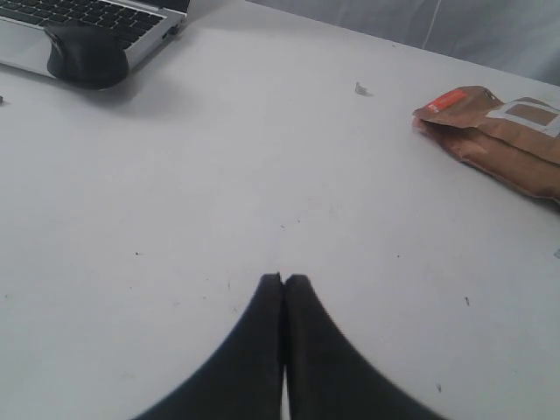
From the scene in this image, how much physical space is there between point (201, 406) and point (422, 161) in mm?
419

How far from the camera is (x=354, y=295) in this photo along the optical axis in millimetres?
302

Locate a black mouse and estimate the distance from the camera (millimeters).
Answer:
(87, 55), 388 millimeters

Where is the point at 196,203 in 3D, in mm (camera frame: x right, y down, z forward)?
(-65, 10, 337)

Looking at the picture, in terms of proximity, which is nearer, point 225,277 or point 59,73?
point 225,277

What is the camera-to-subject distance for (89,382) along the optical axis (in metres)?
0.226

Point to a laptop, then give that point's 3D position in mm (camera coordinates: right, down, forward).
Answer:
(104, 20), at (-204, -197, 506)

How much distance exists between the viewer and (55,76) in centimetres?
39.8

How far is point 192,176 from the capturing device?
0.359 meters

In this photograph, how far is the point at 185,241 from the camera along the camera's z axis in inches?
12.07

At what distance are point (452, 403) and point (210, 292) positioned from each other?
0.527 ft

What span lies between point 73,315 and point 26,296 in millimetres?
31

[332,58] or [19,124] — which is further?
[332,58]

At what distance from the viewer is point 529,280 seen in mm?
347

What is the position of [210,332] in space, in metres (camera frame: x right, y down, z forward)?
(-0.041, 0.086, 0.259)

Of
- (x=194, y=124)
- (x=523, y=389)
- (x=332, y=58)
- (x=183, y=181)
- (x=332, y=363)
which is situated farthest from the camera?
(x=332, y=58)

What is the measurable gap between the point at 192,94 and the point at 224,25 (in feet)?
0.637

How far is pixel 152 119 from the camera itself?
0.408 m

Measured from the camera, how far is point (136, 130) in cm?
38.9
